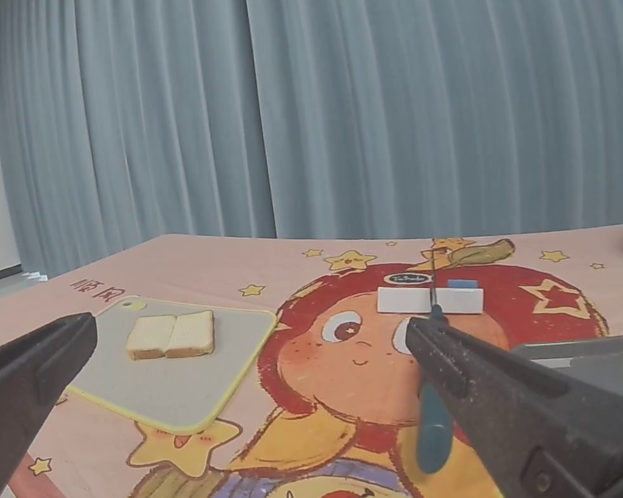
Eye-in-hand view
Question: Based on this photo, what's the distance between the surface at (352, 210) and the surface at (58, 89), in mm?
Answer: ~2000 mm

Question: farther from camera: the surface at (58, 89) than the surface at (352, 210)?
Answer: Yes

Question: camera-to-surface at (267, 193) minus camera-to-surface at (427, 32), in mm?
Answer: ~398 mm

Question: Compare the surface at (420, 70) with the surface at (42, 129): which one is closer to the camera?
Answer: The surface at (420, 70)

